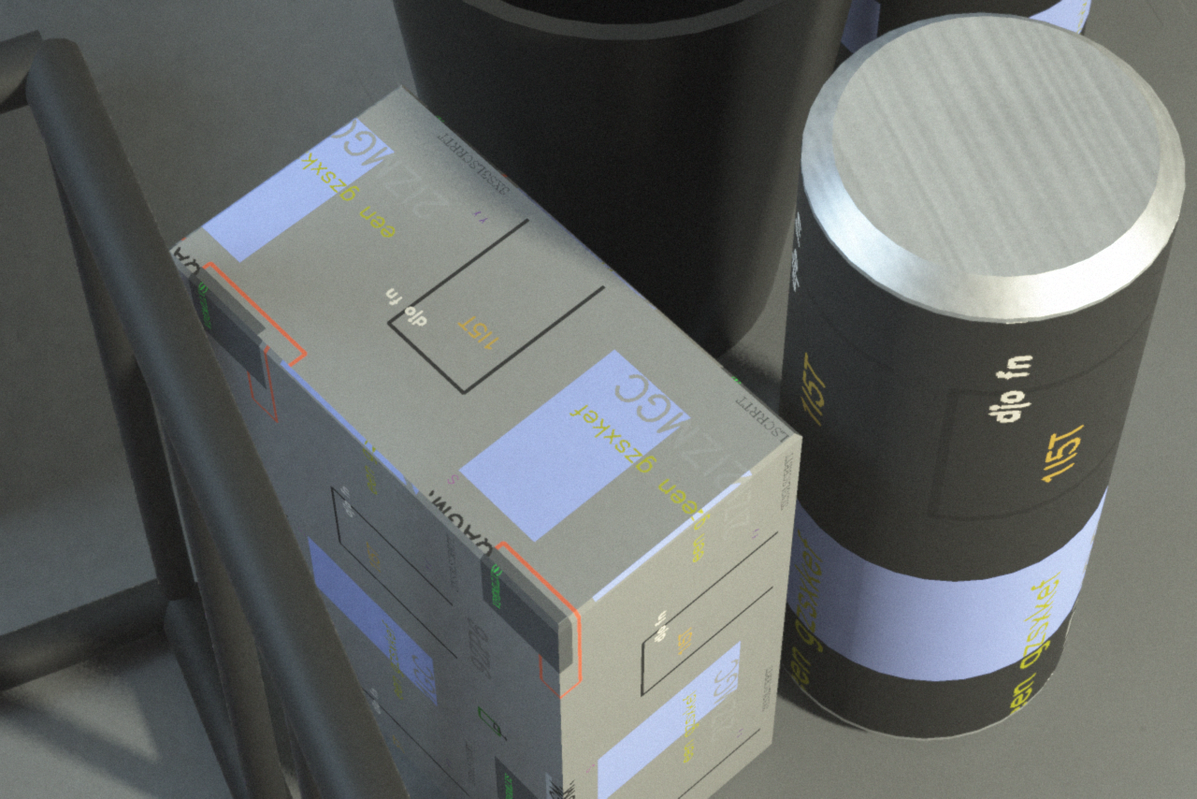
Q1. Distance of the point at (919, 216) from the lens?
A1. 0.408m.

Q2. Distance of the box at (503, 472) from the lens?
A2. 0.427m.

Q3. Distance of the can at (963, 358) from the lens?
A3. 0.413m.

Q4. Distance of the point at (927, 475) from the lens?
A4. 0.440m.

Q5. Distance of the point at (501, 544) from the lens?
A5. 0.421m.

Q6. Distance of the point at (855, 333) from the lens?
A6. 0.421m.

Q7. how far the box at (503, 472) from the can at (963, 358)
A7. 0.067m.

